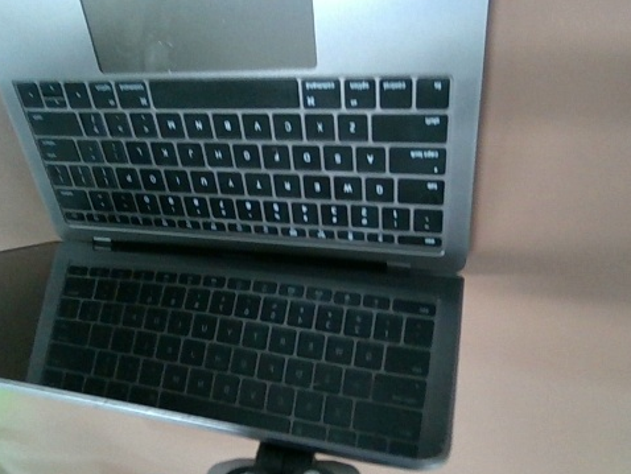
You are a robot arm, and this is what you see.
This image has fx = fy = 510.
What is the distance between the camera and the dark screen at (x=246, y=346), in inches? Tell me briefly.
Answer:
The dark screen at (x=246, y=346) has a depth from the camera of 10 inches.
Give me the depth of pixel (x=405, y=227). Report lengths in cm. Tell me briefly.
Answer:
The camera is separated from pixel (x=405, y=227) by 31 centimeters.
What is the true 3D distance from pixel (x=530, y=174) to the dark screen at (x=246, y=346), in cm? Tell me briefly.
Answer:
The direct distance between pixel (x=530, y=174) and the dark screen at (x=246, y=346) works out to 18 centimeters.
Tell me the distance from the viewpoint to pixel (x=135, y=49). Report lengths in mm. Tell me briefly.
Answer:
The camera sees pixel (x=135, y=49) at a depth of 297 millimeters.
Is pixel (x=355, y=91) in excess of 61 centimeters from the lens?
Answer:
Nope.
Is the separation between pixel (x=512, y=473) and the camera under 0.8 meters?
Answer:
Yep.
